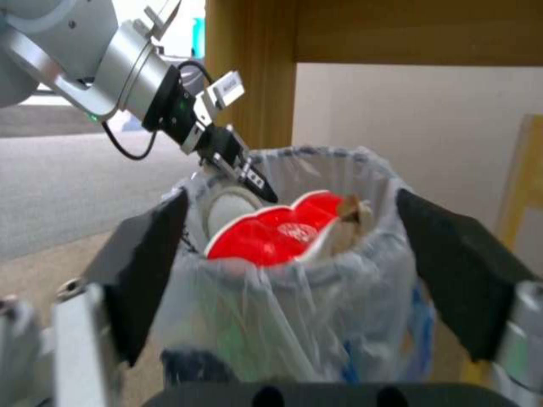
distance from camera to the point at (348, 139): 117.6 cm
